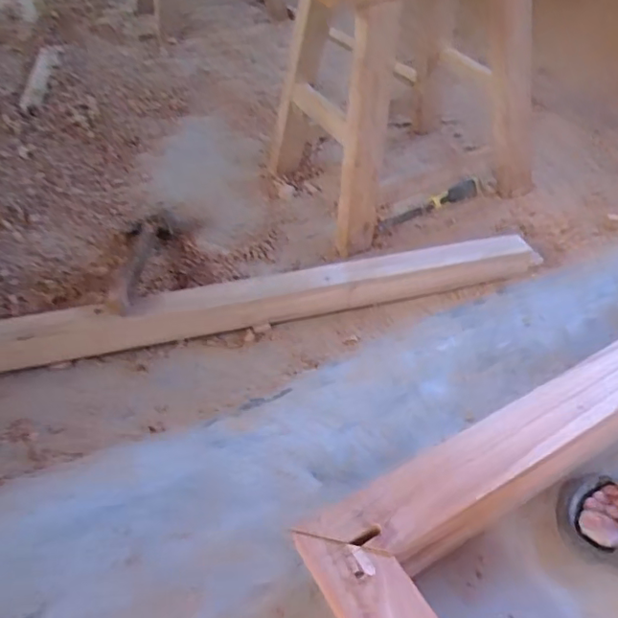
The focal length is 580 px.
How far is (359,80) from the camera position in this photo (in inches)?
35.30

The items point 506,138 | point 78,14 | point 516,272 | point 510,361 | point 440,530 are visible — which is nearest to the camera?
point 440,530

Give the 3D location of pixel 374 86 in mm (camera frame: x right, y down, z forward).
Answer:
(103, -353, 924)

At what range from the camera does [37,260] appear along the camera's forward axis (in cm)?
107.5

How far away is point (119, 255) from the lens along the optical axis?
110.1 centimetres

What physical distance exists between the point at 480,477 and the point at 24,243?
3.080ft

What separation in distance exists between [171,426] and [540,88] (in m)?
1.249

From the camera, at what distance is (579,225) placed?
117.2 centimetres

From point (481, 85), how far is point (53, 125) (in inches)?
41.16

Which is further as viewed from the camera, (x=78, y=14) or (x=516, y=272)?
(x=78, y=14)

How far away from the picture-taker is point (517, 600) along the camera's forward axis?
57.4 cm

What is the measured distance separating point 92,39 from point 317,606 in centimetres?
182.0

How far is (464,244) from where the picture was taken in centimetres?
103.8

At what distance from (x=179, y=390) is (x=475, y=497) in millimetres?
468

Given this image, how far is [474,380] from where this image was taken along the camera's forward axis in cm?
79.2

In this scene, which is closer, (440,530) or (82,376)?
(440,530)

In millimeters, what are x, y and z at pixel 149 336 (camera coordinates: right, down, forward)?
(-253, 44, 915)

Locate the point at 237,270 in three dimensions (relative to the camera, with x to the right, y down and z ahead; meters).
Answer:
(-0.133, -0.071, 1.068)

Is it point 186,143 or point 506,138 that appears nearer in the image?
point 506,138

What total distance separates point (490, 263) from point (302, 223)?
38.3 cm

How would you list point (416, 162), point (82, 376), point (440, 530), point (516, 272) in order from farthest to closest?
point (416, 162) > point (516, 272) > point (82, 376) > point (440, 530)

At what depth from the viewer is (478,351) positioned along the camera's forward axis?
2.699 ft

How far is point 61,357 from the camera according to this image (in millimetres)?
891
